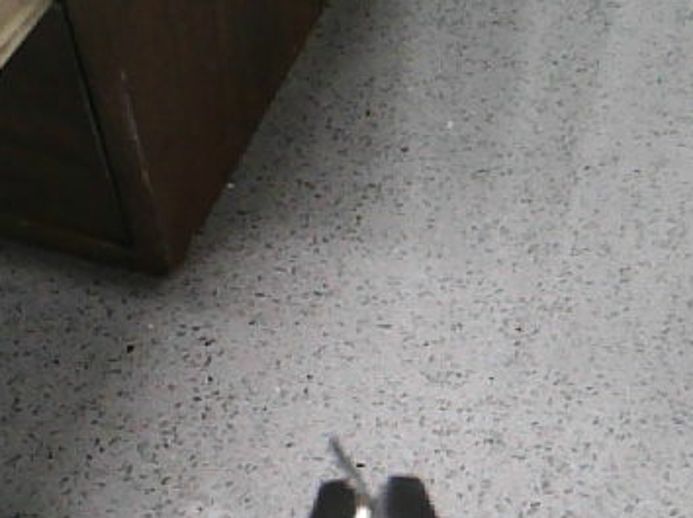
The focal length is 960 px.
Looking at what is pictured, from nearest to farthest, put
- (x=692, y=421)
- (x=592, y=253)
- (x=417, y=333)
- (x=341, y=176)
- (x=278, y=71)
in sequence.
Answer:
(x=692, y=421), (x=417, y=333), (x=592, y=253), (x=341, y=176), (x=278, y=71)

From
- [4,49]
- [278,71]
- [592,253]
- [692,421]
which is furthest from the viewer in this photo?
[278,71]

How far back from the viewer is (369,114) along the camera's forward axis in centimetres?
40.5

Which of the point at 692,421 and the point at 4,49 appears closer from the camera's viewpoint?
the point at 4,49

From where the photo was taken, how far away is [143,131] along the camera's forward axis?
30.0 centimetres

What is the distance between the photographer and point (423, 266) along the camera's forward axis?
0.35 m

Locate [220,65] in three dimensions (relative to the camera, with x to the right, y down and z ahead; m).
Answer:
(-0.045, -0.069, 0.344)

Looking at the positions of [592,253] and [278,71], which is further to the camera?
[278,71]

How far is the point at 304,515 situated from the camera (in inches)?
11.48

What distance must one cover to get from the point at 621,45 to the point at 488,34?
0.06 metres

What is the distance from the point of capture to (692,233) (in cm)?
36.0

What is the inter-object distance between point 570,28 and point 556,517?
0.24 meters

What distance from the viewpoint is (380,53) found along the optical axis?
1.413 ft

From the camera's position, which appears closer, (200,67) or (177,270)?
(200,67)

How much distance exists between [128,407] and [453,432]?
0.11m

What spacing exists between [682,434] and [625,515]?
0.117 ft

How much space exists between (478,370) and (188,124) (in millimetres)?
130

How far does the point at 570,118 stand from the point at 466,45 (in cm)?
6.3

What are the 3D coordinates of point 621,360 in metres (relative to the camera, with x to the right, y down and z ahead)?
(0.094, 0.035, 0.324)

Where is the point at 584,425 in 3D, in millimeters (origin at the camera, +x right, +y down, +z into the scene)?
(78, 54, 309)

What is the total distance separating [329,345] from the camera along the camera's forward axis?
0.33 m

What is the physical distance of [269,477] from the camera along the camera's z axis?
300 millimetres

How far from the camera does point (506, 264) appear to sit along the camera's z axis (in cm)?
35.2
